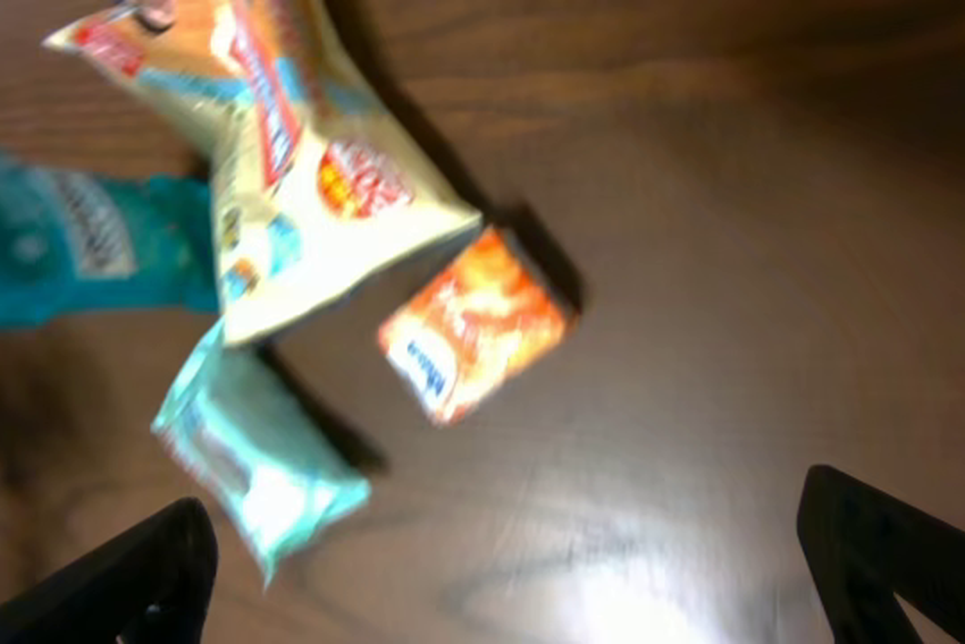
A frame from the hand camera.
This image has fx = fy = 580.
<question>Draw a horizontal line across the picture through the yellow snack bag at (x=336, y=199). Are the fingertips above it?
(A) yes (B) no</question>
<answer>(B) no</answer>
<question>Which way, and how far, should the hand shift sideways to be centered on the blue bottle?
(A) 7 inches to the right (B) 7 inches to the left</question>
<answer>(B) 7 inches to the left</answer>
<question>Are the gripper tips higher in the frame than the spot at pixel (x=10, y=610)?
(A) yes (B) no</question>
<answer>(A) yes</answer>
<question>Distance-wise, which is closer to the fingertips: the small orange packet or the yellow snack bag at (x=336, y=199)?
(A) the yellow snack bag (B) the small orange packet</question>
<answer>(B) the small orange packet</answer>
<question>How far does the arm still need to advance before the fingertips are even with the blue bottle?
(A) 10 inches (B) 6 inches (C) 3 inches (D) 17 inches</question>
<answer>(B) 6 inches</answer>
